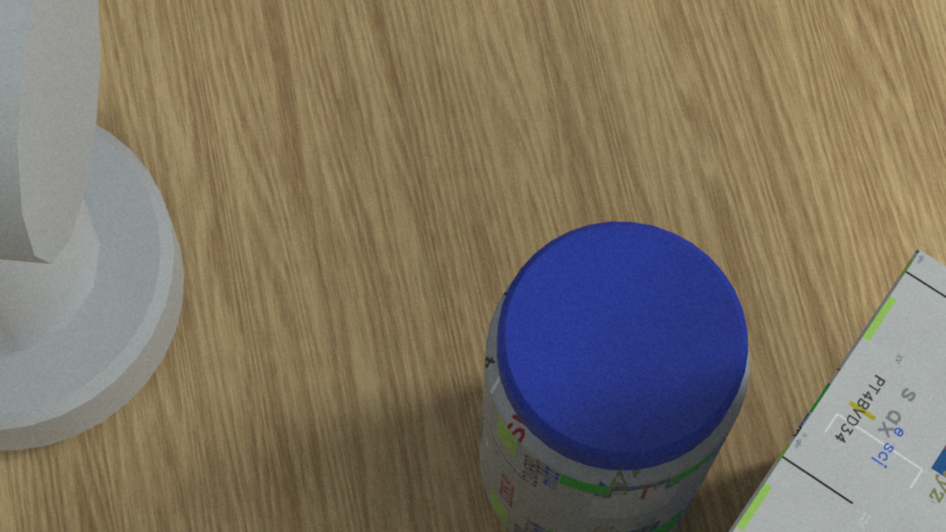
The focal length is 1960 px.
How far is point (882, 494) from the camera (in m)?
0.457
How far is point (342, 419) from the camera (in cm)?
68.0
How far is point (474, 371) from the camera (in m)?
0.686
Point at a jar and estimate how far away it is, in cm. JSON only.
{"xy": [610, 382], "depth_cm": 53.6}
